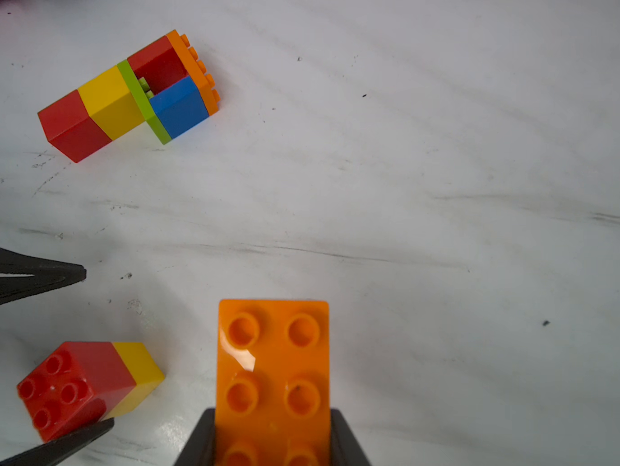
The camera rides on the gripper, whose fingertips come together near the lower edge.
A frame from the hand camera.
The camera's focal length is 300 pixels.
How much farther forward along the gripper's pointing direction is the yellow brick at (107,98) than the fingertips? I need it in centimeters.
20.9 cm.
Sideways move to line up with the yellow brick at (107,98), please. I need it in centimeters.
Left: 13.4 cm.
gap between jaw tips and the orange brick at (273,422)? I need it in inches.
0.8 in.
